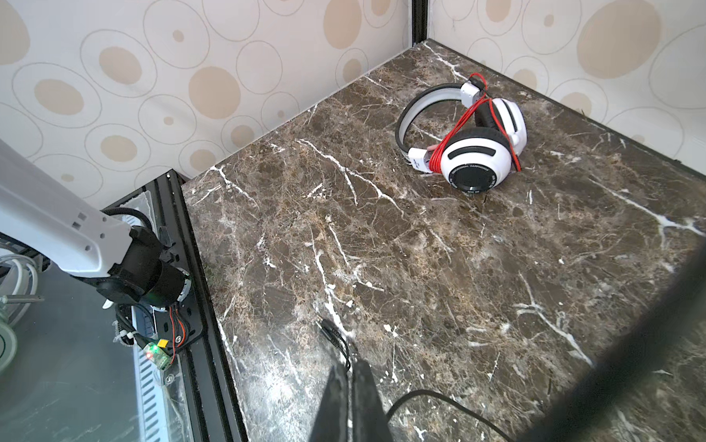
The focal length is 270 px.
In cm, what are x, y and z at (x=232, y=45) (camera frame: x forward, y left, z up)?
(54.5, 24.6, 33.6)

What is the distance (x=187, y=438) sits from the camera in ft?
1.10

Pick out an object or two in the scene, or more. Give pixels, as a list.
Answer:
- grey band (416,106)
- thin red cord (447,140)

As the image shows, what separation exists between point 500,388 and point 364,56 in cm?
73.7

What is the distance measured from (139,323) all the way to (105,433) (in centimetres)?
13.5

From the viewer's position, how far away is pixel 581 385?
0.965 ft

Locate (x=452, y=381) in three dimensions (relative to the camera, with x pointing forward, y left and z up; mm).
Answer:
(318, -120, -180)

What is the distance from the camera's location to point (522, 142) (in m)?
0.40

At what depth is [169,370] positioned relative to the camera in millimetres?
383

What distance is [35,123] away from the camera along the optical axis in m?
0.46

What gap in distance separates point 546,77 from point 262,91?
1.999ft

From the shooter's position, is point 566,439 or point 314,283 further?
point 314,283

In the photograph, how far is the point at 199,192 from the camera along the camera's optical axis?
22.57 inches

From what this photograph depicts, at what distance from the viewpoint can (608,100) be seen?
1.535 ft

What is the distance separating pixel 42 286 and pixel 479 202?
833mm

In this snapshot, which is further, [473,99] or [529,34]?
[529,34]

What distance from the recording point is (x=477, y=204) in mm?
432
